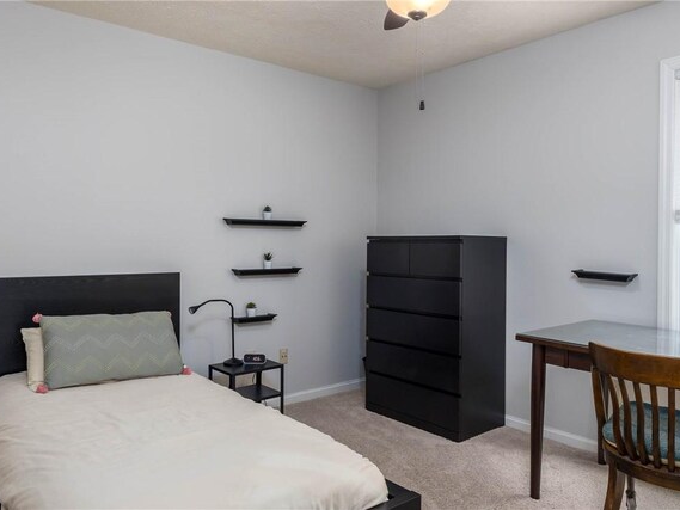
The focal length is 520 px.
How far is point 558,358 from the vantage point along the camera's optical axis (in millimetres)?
2484

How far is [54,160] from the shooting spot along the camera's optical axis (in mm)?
2958

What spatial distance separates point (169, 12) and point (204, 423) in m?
2.30

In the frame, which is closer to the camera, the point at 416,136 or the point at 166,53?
the point at 166,53

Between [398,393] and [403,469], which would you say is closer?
[403,469]

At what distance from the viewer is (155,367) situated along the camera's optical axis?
278cm

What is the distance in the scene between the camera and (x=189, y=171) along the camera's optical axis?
11.4 feet

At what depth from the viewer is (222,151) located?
11.9ft

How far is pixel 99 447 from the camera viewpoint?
1.80 meters

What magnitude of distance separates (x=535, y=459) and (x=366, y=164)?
274 centimetres

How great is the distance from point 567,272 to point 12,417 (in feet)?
9.98

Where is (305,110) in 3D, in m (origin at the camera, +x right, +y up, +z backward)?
(-0.27, 1.14, -4.09)

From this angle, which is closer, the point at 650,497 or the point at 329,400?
the point at 650,497

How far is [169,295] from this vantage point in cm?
331

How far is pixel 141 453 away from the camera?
176 cm

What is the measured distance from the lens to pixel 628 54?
3.00m

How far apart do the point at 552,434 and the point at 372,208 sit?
2.24m

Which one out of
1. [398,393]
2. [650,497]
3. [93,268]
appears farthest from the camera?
[398,393]

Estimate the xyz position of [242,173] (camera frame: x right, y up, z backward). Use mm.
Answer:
(-704, 583, -3723)

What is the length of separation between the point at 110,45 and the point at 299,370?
260 centimetres

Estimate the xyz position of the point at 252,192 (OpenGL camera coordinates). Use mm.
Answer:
(-637, 453, -3785)

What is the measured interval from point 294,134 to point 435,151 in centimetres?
110

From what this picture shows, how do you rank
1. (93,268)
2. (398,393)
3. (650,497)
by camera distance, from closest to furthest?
(650,497), (93,268), (398,393)
